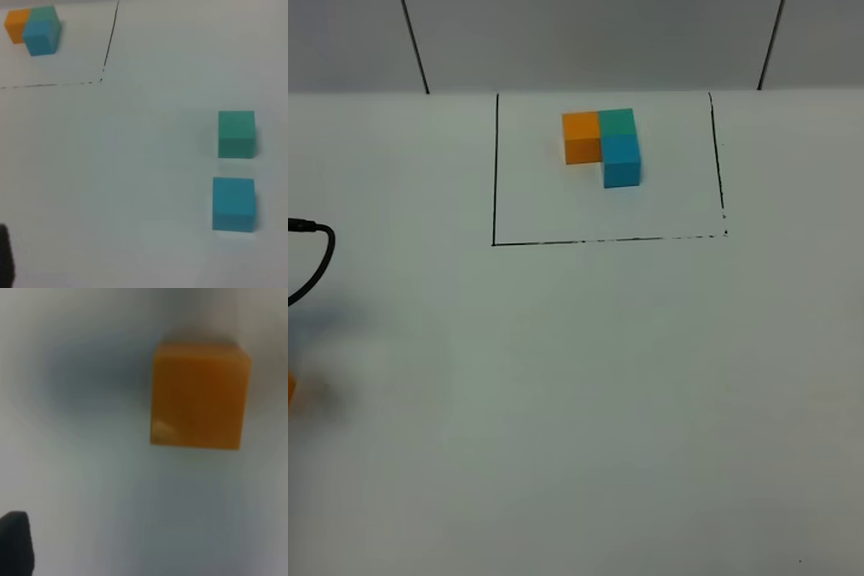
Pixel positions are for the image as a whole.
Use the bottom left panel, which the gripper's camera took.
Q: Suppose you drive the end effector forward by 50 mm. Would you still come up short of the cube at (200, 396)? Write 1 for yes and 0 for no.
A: 0
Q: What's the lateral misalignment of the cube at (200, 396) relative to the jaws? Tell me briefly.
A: To be in line with the cube at (200, 396), the fingertips should slide 1.2 cm right.
